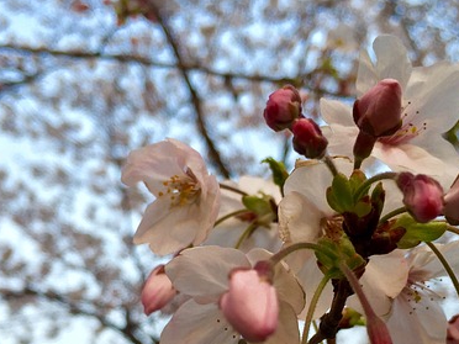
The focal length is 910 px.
**Question:** depth of the flower cluster on branch at pixel (344, 265)
No need to be exact. Reply in plain English.
**Answer:** Around 17 cm.

**Question:** what's the real distance the white cherry blossom at pixel (417, 112) to the cherry blossom flower at pixel (316, 217)
No need to be exact. Reply in plain English.
**Answer:** That's roughly 4 cm.

**Question:** Distance of the cherry blossom flower at pixel (316, 217) from the lens? No need to be exact. Reply in plain English.
**Answer:** I'd estimate 19 cm.

**Question:** Are the camera and point (412, 114) separated by more than 12 cm?
**Answer:** yes

**Question:** What distance separates the white cherry blossom at pixel (417, 112) from the camera? No need to be exact. Reply in plain English.
**Answer:** Somewhere near 21 cm.

